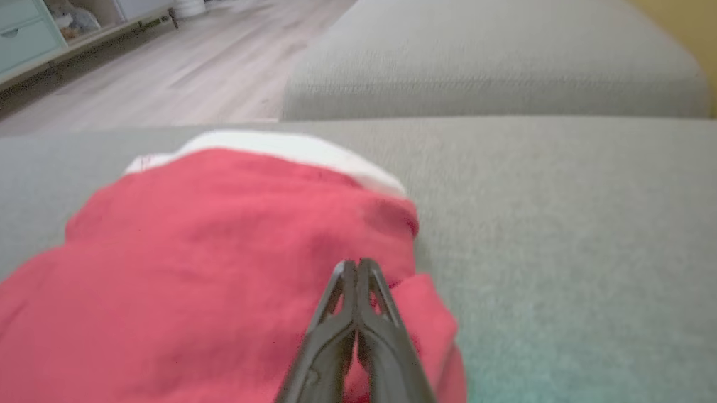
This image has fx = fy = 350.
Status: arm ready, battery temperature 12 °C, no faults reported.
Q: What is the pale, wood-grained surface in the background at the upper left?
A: It is a floor with a wood-plank look.
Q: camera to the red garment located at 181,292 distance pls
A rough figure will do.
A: 0.10 meters
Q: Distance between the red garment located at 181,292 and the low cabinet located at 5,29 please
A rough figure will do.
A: 2.30 meters
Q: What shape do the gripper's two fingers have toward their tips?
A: They are narrow and taper toward their tips.
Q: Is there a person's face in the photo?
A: No, there is no face in the photo.
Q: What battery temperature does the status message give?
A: 12 °C
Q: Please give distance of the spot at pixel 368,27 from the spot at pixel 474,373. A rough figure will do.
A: 0.57 meters
